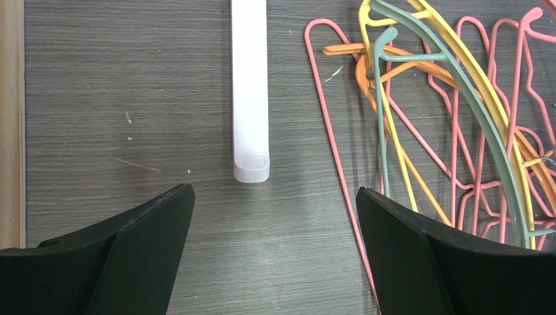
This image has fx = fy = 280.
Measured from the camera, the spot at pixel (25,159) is 22 cm away.
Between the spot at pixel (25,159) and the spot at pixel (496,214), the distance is 44 cm.
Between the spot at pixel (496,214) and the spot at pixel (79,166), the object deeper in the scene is the spot at pixel (496,214).
